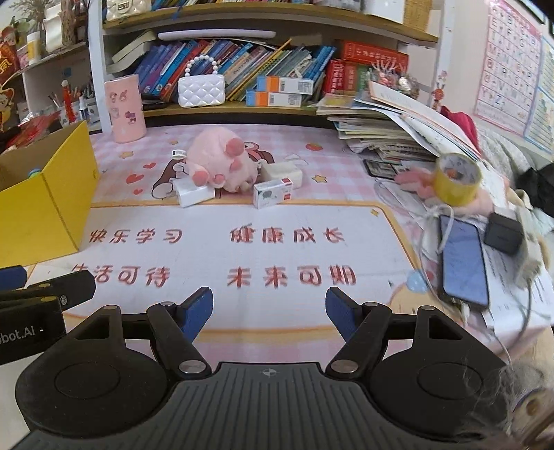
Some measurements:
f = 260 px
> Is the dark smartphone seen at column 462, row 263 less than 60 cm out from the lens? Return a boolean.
True
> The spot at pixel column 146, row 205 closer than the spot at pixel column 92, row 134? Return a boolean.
True
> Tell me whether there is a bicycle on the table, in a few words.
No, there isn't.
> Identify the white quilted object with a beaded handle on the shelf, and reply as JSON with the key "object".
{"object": "handbag"}
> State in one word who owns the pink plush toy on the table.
Unknown
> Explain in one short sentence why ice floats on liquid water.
Ice floats because it is less dense than liquid water.
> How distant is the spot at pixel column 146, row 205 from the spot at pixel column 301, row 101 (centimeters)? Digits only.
49.3
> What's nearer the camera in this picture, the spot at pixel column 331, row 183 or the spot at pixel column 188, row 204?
spot at pixel column 188, row 204
